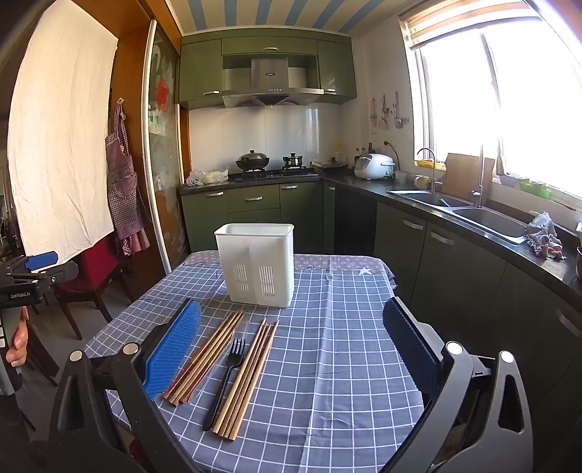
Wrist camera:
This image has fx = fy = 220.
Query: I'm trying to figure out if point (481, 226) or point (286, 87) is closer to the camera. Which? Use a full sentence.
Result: Of point (481, 226) and point (286, 87), the one in front from the camera's view is point (481, 226).
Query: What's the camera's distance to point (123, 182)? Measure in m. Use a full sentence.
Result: From the viewpoint of this photo, point (123, 182) is 1.08 m away.
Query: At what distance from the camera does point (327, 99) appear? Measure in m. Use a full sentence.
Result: Point (327, 99) has a depth from the camera of 2.07 m.
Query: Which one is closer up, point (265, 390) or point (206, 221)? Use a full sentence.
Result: Of the two, point (265, 390) and point (206, 221), the one nearest the camera is point (265, 390).
